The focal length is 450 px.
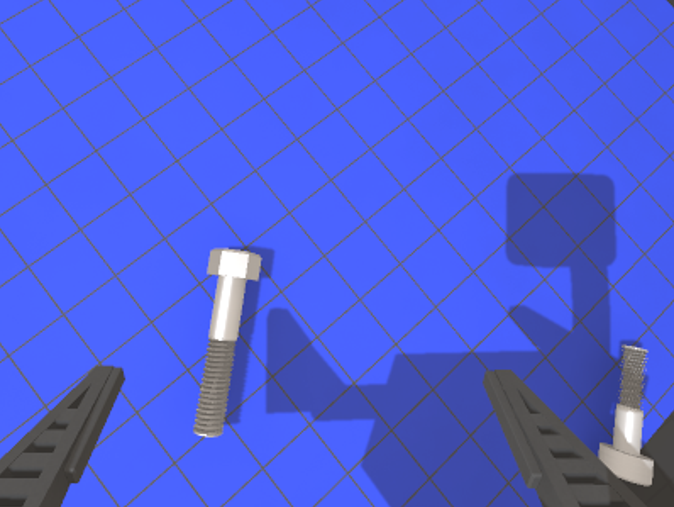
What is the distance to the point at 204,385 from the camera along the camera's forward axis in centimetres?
18.2

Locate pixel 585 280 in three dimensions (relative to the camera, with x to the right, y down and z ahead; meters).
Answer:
(0.118, 0.011, 0.231)

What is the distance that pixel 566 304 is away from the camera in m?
0.23

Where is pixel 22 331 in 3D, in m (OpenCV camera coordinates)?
(-0.129, 0.031, 0.181)

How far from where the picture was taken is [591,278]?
232 millimetres

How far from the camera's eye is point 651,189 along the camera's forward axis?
9.55 inches

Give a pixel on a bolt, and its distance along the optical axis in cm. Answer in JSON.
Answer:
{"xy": [222, 334], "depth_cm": 18.2}

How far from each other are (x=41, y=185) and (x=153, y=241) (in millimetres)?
54

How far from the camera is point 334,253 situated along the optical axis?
208mm

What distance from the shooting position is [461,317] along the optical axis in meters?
0.22

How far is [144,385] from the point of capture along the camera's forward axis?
0.620 ft

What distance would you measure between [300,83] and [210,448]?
0.543 feet

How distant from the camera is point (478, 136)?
0.23 m
